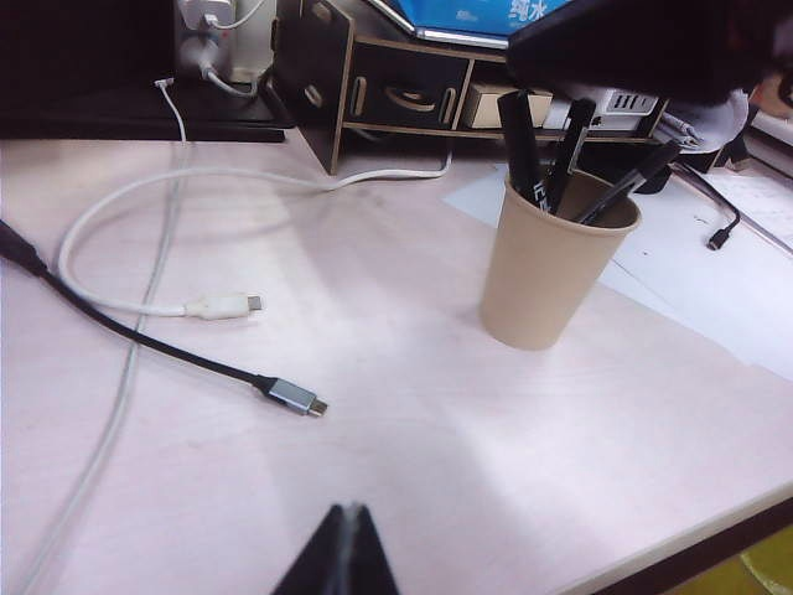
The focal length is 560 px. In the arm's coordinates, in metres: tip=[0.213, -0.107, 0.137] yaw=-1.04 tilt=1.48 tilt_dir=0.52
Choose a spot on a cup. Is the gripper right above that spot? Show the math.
Cup: at (549, 259)
Spot straight below the gripper: below the image
Gap right in the image ≈ 0.097 m
Gap up in the image ≈ 0.212 m
Image right, in the arm's axes = (cos(yaw), sin(yaw)) = (cos(-1.04), sin(-1.04)) = (0.506, -0.862)
Image up, in the arm's axes = (-sin(yaw), cos(yaw)) = (0.862, 0.506)
Move = gap right · image right + gap up · image up = 0.097 · (0.506, -0.862) + 0.212 · (0.862, 0.506) = (0.232, 0.024) m
New position = tip + move = (0.213, -0.107) + (0.232, 0.024) = (0.445, -0.083) m
Distance to move = √(0.232² + 0.024²) = 0.233 m
Lined up (within 0.02 m)? 0.233 ≥ 0.02, so no
